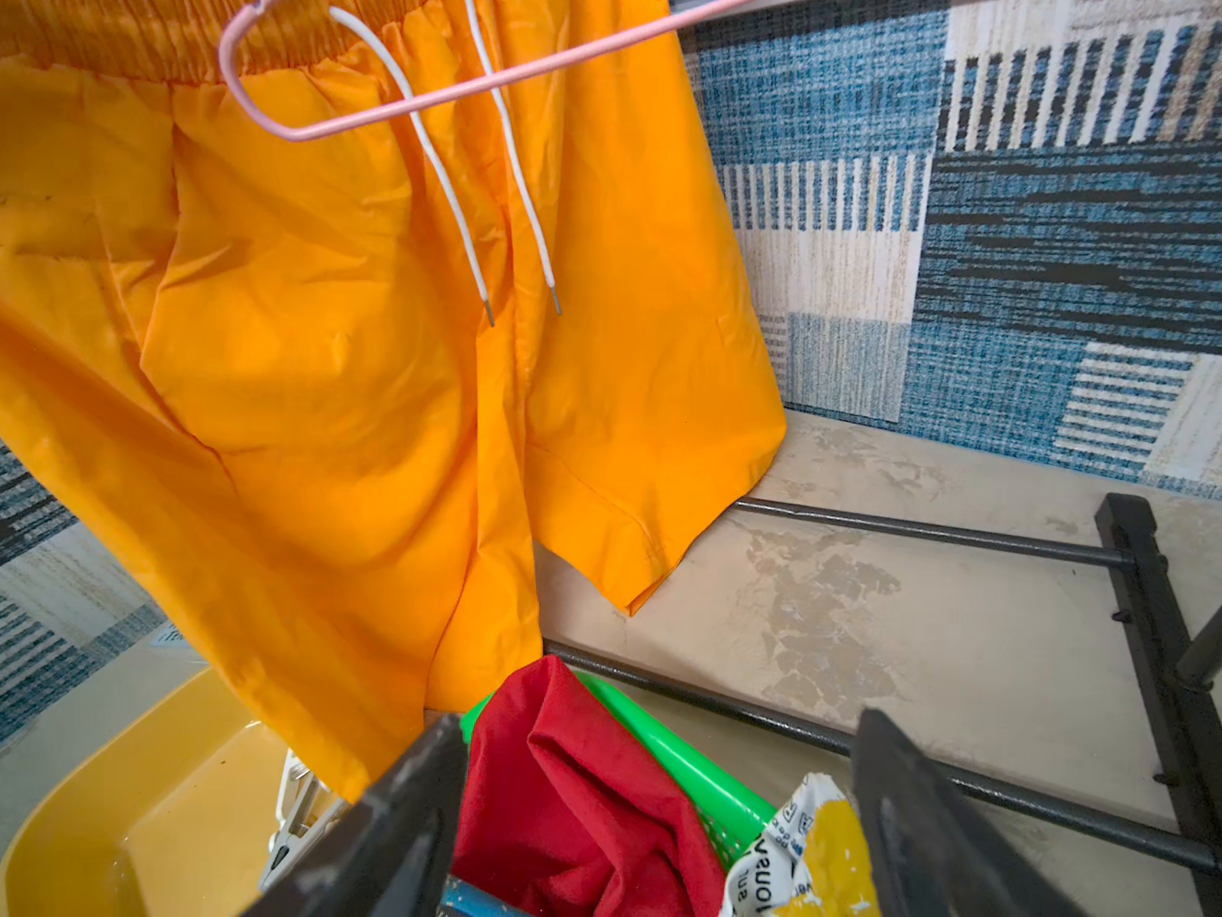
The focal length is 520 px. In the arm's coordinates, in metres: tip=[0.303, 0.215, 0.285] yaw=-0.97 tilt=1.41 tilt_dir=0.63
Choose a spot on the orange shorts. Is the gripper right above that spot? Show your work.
Orange shorts: pixel (215, 335)
Going straight down, the gripper lands: below the image
Gap right in the image ≈ -0.234 m
Gap up in the image ≈ 0.205 m
Image right, in the arm's axes = (cos(yaw), sin(yaw)) = (cos(-0.97), sin(-0.97)) = (0.565, -0.825)
Image up, in the arm's axes = (-sin(yaw), cos(yaw)) = (0.825, 0.565)
Move = gap right * image right + gap up * image up = -0.234 * (0.565, -0.825) + 0.205 * (0.825, 0.565) = (0.037, 0.309) m
New position = tip + move = (0.303, 0.215) + (0.037, 0.309) = (0.340, 0.524) m
Length of the move = sqrt(0.037^2 + 0.309^2) = 0.311 m
Lined up (within 0.02 m)? 0.311 >= 0.02, so no
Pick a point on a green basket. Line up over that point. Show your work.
Green basket: pixel (735, 813)
Going straight down, the gripper lands: below the image
Gap right in the image ≈ 0.006 m
Gap up in the image ≈ 0.057 m
Image right, in the arm's axes = (cos(yaw), sin(yaw)) = (cos(-0.97), sin(-0.97)) = (0.565, -0.825)
Image up, in the arm's axes = (-sin(yaw), cos(yaw)) = (0.825, 0.565)
Move = gap right * image right + gap up * image up = 0.006 * (0.565, -0.825) + 0.057 * (0.825, 0.565) = (0.050, 0.027) m
New position = tip + move = (0.303, 0.215) + (0.050, 0.027) = (0.353, 0.242) m
Length of the move = sqrt(0.050^2 + 0.027^2) = 0.057 m
Lined up to begin with (within 0.02 m)? 0.057 >= 0.02, so no
